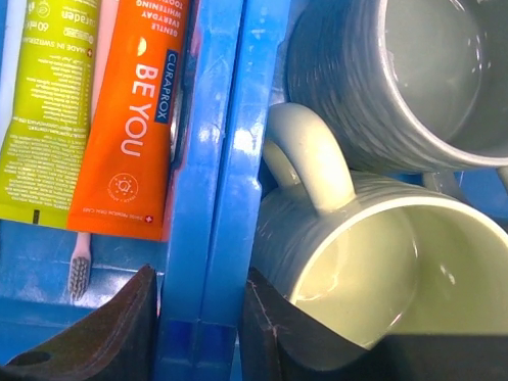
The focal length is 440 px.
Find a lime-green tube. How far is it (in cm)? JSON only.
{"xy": [48, 131], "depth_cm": 20.3}
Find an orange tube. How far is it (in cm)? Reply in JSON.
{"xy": [121, 192], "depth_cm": 20.6}
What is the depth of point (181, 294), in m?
0.121
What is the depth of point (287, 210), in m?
0.186
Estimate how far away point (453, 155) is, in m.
0.155
